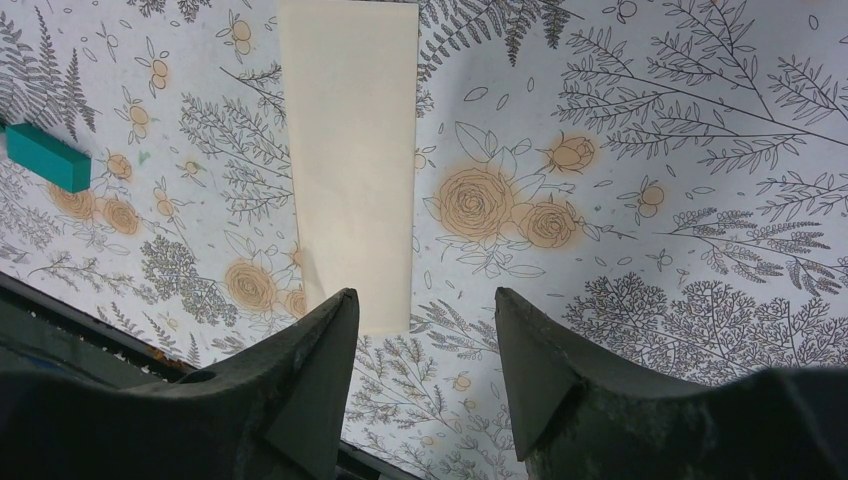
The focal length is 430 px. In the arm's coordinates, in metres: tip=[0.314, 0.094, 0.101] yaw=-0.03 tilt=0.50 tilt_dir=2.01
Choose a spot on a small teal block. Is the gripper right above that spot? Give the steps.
Small teal block: pixel (39, 152)
Where the gripper would land: (471, 203)
Offset right in the image ≈ -0.284 m
Offset up in the image ≈ 0.018 m
Image right, in the arm's axes = (cos(yaw), sin(yaw)) = (cos(-0.03), sin(-0.03)) = (1.000, -0.030)
Image up, in the arm's axes = (-sin(yaw), cos(yaw)) = (0.030, 1.000)
Move = offset right × image right + offset up × image up = -0.284 × (1.000, -0.030) + 0.018 × (0.030, 1.000) = (-0.283, 0.027) m
New position = tip + move = (0.314, 0.094) + (-0.283, 0.027) = (0.031, 0.121) m
Distance to move = √((-0.283)² + 0.027²) = 0.284 m
Lined up (within 0.02 m)? 0.284 ≥ 0.02, so no
